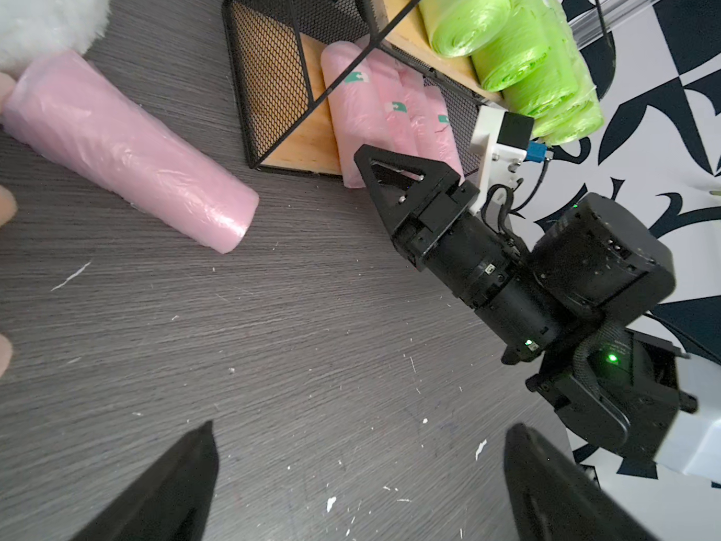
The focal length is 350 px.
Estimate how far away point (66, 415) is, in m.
0.189
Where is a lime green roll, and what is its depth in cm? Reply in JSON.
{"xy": [465, 7], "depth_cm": 20.6}
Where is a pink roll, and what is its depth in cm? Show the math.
Pixel: (68, 112)
Endpoints: (110, 190), (156, 119)
Size in pixels = √((156 − 110)² + (190 − 119)²) = 85 px
Actual size ≈ 4.9 cm
Distance from the camera = focal length × actual size ÷ size in pixels = 350 × 4.9 ÷ 85 = 20.2 cm
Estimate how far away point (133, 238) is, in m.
0.232
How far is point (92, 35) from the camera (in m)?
0.200
